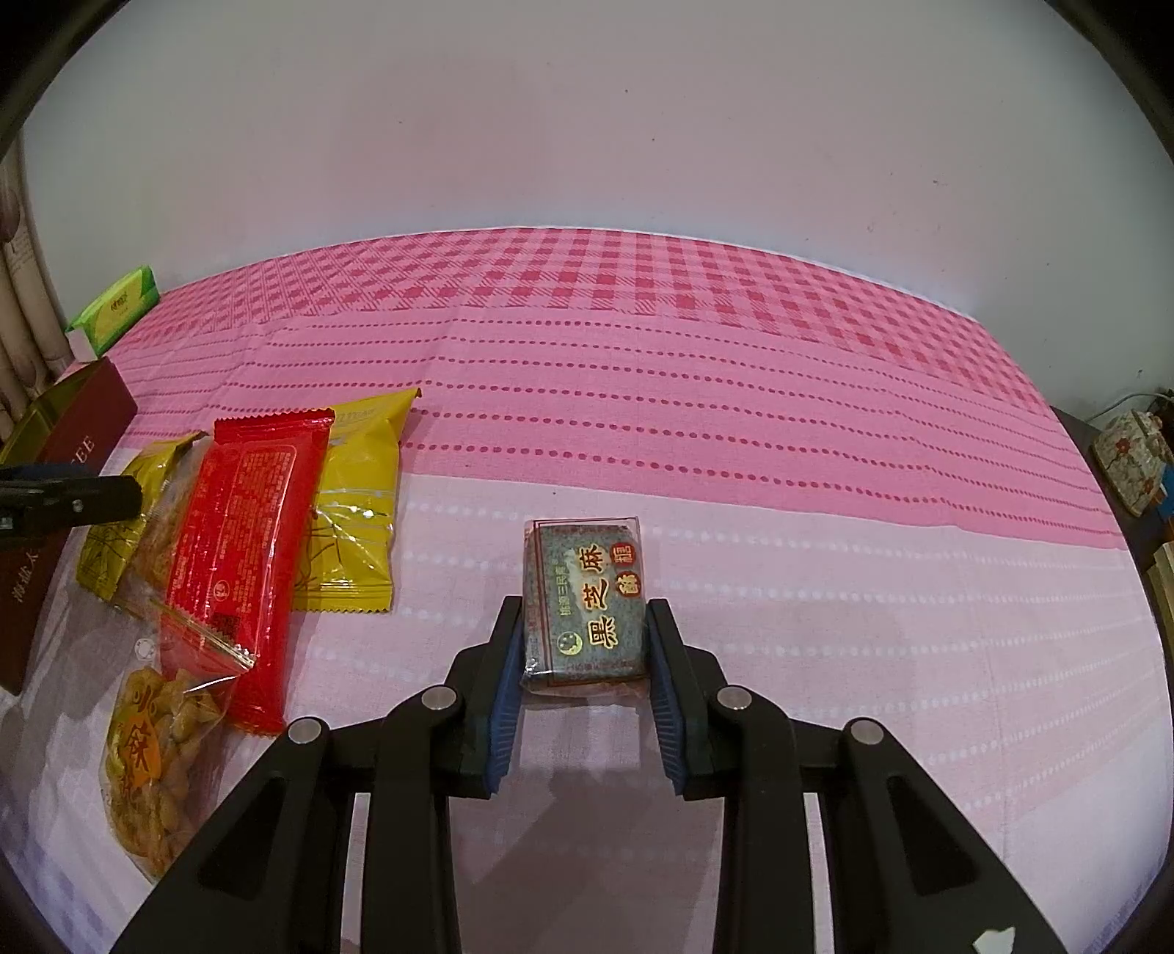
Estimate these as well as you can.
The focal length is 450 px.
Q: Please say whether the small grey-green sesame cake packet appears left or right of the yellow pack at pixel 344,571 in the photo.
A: right
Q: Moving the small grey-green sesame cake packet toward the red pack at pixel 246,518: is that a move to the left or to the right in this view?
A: left
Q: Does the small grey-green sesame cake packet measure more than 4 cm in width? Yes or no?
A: no
